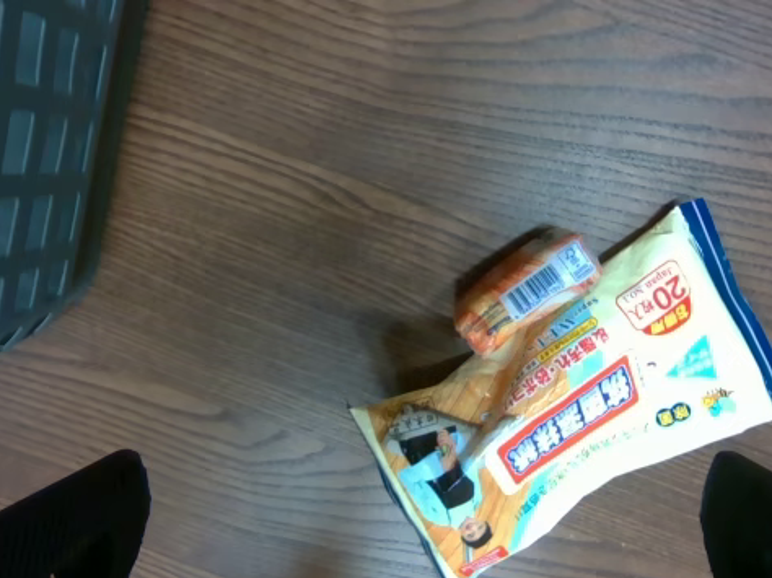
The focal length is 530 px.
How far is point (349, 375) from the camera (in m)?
0.32
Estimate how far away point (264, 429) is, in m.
0.33
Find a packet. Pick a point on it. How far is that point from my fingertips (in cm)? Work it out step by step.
Where the fingertips would meet: pixel (411, 481), depth ≈ 9.5 cm
Packet: pixel (639, 375), depth ≈ 28.3 cm
Ahead = object depth − fingertip depth = 28.3 − 9.5 = 18.8 cm
Right of the fingertips ≈ 12.1 cm
Down from the fingertips ≈ 1.0 cm
Straight-line distance = √(ahead² + right² + down²) = √(18.8² + 12.1² + 1.0²) = 22.4 cm
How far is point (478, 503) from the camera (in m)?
0.28
